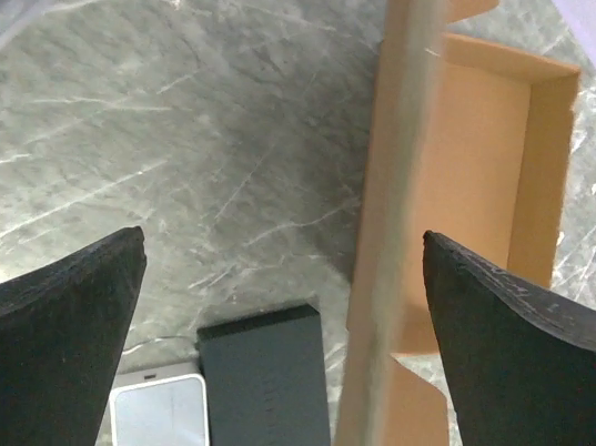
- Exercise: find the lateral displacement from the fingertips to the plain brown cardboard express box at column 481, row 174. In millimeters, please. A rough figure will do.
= right: 183
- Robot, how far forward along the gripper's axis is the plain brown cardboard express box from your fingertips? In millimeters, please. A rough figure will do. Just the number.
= 230
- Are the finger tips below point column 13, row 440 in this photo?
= no
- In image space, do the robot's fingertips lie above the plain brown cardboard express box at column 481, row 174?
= no
